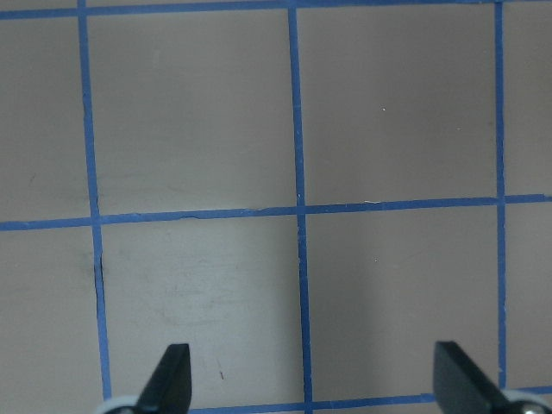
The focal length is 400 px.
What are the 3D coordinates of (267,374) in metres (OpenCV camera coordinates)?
(-0.014, 0.204, 0.482)

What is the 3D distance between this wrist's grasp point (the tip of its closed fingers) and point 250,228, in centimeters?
31.7

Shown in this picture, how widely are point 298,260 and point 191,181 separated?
0.158 metres

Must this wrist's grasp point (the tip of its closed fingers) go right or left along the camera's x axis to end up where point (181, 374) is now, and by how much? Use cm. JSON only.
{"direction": "left", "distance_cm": 4.4}

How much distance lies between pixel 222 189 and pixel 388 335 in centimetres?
26.7

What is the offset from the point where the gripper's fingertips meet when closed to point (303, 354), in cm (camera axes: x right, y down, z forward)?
(1.6, 12.1, 32.1)

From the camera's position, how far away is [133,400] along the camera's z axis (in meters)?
0.479

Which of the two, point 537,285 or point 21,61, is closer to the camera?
point 21,61

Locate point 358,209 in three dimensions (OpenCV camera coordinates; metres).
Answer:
(0.093, 0.003, 0.474)

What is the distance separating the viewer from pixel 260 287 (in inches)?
18.74

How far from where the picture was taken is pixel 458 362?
0.127 m

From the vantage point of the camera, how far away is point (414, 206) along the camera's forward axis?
476 mm

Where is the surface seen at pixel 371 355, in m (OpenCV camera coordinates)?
(0.111, 0.182, 0.484)

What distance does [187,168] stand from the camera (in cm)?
46.7

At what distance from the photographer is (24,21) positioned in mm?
453

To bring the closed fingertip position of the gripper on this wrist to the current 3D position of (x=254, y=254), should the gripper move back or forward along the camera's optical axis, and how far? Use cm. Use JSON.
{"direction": "forward", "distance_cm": 31.3}

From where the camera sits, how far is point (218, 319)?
1.564 ft

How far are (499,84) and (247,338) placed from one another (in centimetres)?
42.7

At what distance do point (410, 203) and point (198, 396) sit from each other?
0.343 m

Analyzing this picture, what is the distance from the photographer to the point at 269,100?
0.466 metres

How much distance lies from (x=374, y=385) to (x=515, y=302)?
0.654ft

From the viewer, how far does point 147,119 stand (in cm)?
46.3

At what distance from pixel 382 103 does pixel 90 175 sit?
351mm
